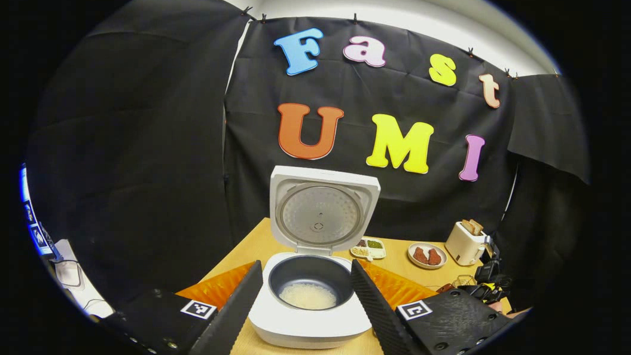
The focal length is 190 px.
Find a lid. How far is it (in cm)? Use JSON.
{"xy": [322, 200], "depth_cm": 39.5}
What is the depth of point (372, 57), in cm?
75.3
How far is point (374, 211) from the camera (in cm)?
92.4
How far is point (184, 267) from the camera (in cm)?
69.7
